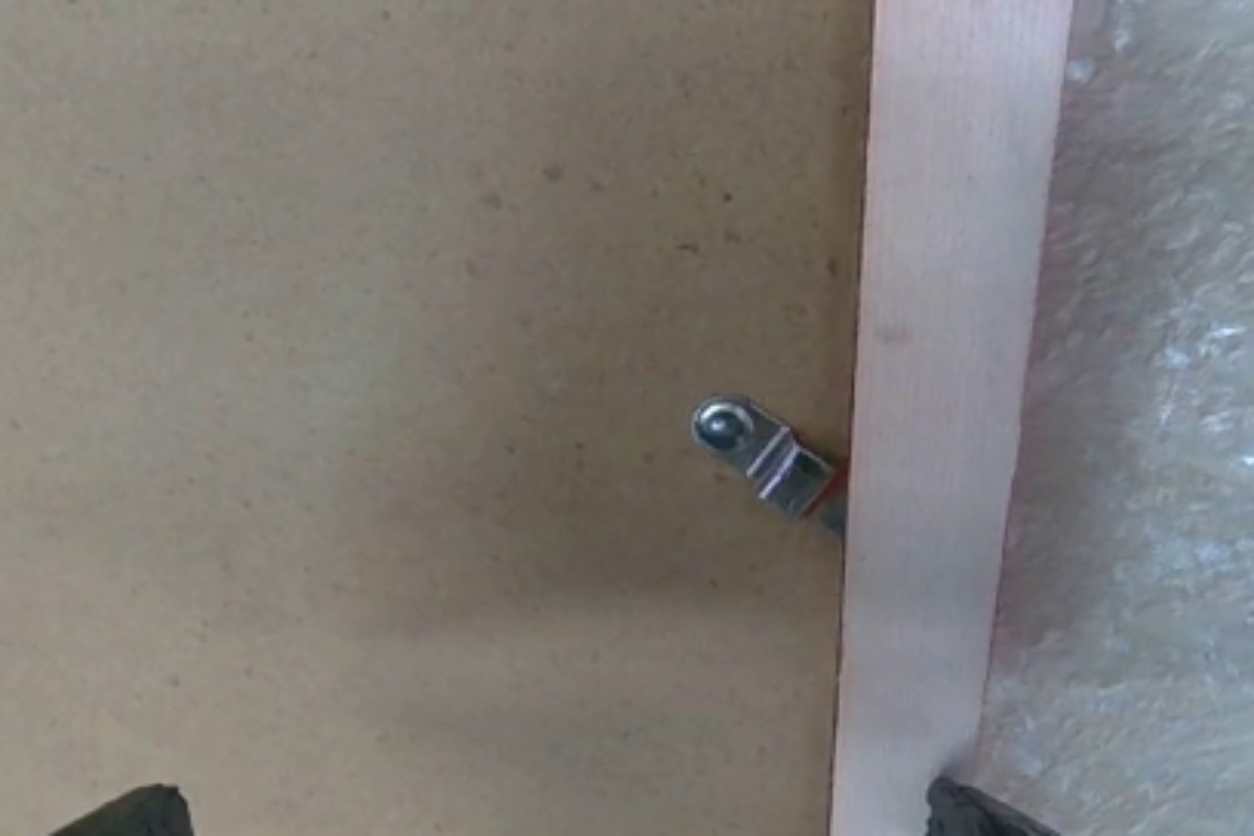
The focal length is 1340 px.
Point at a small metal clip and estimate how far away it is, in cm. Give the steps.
Position in the image: (742, 431)
Endpoints: (698, 406), (843, 511)
Size in the image = sqrt((843 - 698)^2 + (511 - 406)^2) = 179 px
True size: about 2.1 cm
Depth = focal length * true size / size in the image = 1340 * 2.1 / 179 = 15.7 cm
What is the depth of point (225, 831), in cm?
20.6
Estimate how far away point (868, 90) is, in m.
0.131
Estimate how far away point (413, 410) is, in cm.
16.1
